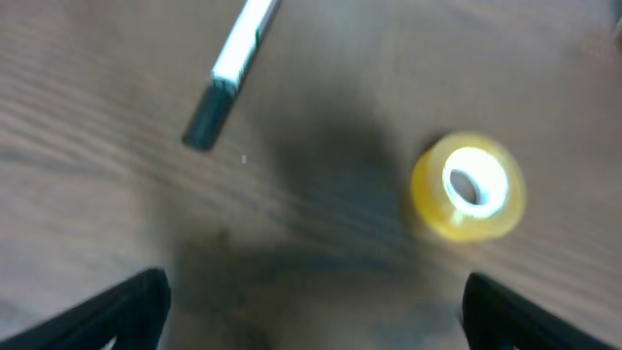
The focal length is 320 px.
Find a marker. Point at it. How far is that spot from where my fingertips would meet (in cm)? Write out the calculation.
Where the fingertips would meet: pixel (309, 287), depth ≈ 9.5 cm
Marker: pixel (256, 16), depth ≈ 18.6 cm
Forward = object depth - fingertip depth = 18.6 - 9.5 = 9.1 cm
Right of the fingertips ≈ -3.3 cm
Down from the fingertips ≈ -12.8 cm
Distance = sqrt(forward^2 + right^2 + down^2) = sqrt(9.1^2 + (-3.3)^2 + (-12.8)^2) = 16.0 cm
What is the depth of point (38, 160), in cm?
15.4
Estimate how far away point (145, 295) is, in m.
0.083
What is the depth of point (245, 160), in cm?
16.9
